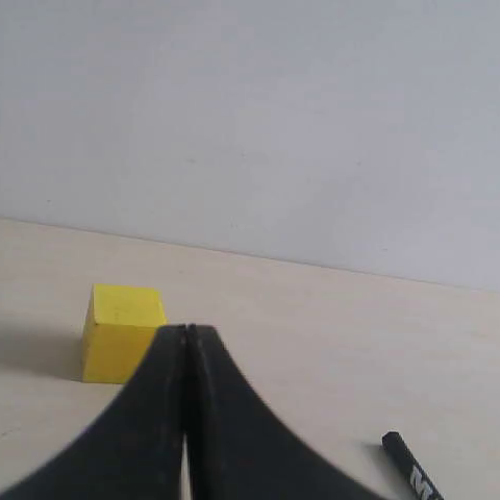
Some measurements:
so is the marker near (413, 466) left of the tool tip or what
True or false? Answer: false
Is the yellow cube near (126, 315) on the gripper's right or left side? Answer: left
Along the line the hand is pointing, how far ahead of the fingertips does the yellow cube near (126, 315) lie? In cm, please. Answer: 26.8
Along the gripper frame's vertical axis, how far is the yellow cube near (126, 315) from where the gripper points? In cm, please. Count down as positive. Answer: 14.4
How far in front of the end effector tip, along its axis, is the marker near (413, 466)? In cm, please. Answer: 21.2
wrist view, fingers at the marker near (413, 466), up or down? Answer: down
